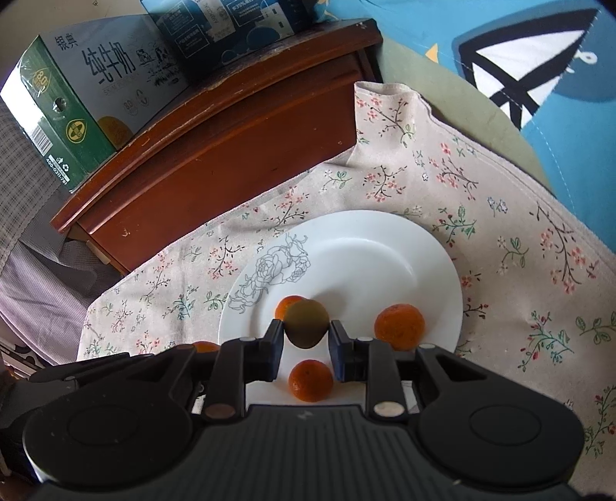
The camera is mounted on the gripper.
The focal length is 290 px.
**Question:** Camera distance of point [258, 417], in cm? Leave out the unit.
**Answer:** 5

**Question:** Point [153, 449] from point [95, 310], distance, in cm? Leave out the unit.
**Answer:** 49

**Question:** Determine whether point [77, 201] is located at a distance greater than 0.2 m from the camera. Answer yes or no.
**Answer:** Yes.

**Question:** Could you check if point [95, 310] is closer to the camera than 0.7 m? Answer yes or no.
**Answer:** Yes.

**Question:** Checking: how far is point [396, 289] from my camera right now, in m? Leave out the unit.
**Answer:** 0.22

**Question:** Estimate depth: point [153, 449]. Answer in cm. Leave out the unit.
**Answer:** 4

